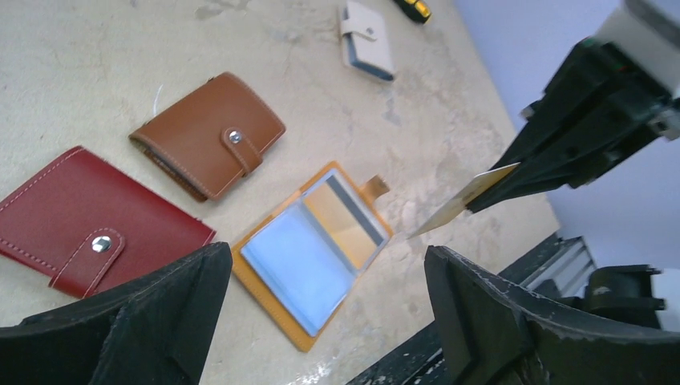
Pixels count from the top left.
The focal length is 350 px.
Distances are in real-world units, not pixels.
What's the as-the-crow-flies distance from the spot at pixel (367, 310) to the spot at pixel (513, 352)? Answer: About 26.9 centimeters.
Roughly how far is the spot at pixel (356, 176) from the spot at pixel (182, 349) in the actual scene? Answer: About 29.4 centimeters.
Where along the depth axis is the spot at pixel (182, 349), counting from the camera? Answer: About 10.5 centimeters.
Compute the depth of the spot at pixel (329, 326) in camera coordinates. Answer: About 30.2 centimeters.
Say the depth of the spot at pixel (356, 176). Answer: About 38.4 centimeters.
